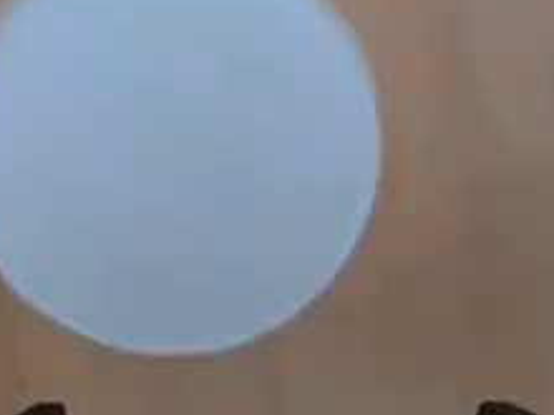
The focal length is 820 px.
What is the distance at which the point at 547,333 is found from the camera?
0.157 m

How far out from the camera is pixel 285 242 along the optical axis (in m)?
0.088

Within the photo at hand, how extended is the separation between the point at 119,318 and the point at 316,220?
23mm

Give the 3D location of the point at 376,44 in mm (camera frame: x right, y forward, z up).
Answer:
(18, 156, 29)

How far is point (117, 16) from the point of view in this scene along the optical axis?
0.287ft

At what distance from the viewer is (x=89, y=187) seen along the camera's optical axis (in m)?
0.087

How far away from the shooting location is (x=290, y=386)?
0.157 m

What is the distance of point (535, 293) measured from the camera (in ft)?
0.514

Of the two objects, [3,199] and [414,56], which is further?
[414,56]

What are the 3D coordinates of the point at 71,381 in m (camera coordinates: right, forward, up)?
(-0.041, 0.157, -0.034)

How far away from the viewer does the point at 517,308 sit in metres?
0.157

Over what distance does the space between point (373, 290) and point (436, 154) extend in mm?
28

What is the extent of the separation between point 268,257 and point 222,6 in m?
0.027

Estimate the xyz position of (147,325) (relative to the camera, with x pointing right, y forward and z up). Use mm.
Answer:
(-14, 87, -13)

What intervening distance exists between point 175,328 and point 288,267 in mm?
14

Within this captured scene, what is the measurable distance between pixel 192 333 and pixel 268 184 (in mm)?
18

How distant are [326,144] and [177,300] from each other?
23 millimetres

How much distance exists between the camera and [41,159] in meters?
0.086

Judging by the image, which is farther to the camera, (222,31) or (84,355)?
(84,355)

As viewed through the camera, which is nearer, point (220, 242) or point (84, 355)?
point (220, 242)

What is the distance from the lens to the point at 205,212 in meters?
0.088
